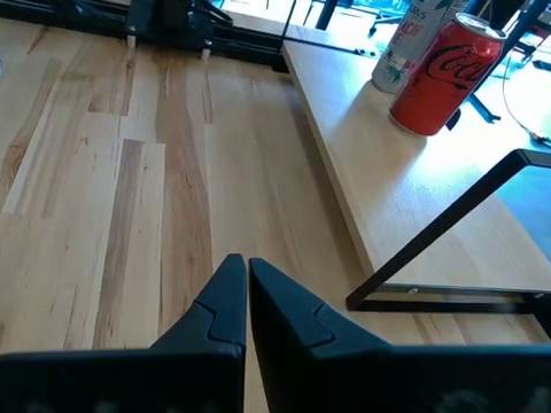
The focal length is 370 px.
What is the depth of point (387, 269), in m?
0.273
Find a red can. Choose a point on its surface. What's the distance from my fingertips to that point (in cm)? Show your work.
Where the fingertips would meet: pixel (256, 271), depth ≈ 10.9 cm
Red can: pixel (460, 56), depth ≈ 38.4 cm
Ahead = object depth − fingertip depth = 38.4 − 10.9 = 27.5 cm
Right of the fingertips ≈ 24.0 cm
Down from the fingertips ≈ -17.6 cm
Total distance = √(ahead² + right² + down²) = √(27.5² + 24.0² + (-17.6)²) = 40.5 cm
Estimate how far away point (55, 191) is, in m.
0.330
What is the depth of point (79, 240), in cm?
30.3
